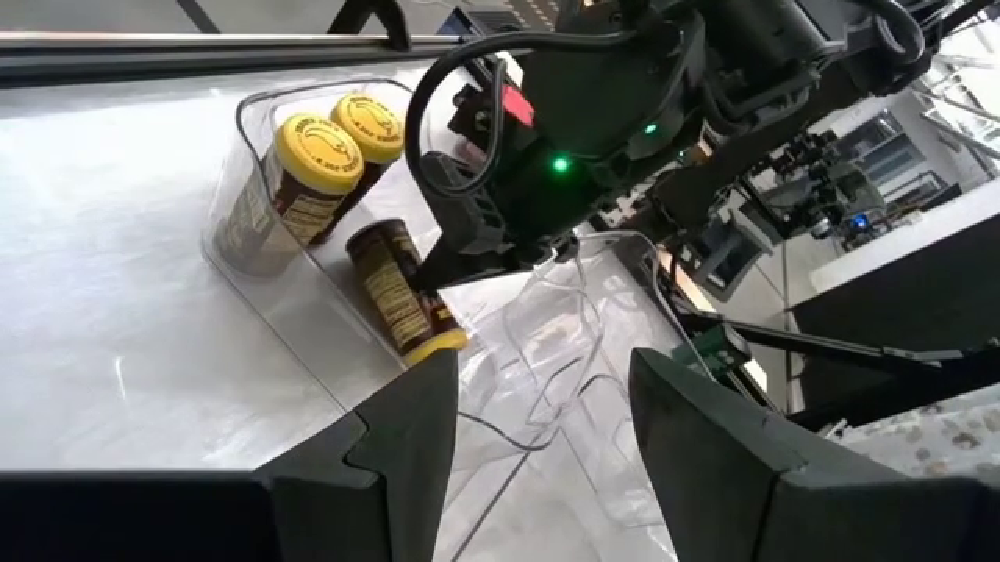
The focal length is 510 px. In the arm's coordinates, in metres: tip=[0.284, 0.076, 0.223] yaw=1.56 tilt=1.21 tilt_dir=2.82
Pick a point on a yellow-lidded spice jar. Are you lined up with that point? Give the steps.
Yellow-lidded spice jar: pixel (314, 163)
Going straight down, the gripper lands: below the picture
Offset right in the picture ≈ -0.049 m
Offset up in the picture ≈ 0.168 m
Picture right, in the arm's axes = (cos(yaw), sin(yaw)) = (cos(1.56), sin(1.56)) = (0.011, 1.000)
Picture up, in the arm's axes = (-sin(yaw), cos(yaw)) = (-1.000, 0.011)
Move = offset right × picture right + offset up × picture up = -0.049 × (0.011, 1.000) + 0.168 × (-1.000, 0.011) = (-0.169, -0.047) m
New position = tip + move = (0.284, 0.076) + (-0.169, -0.047) = (0.115, 0.029) m
Distance to move = √((-0.169)² + (-0.047)²) = 0.175 m
Lined up (within 0.02 m)? 0.175 ≥ 0.02, so no
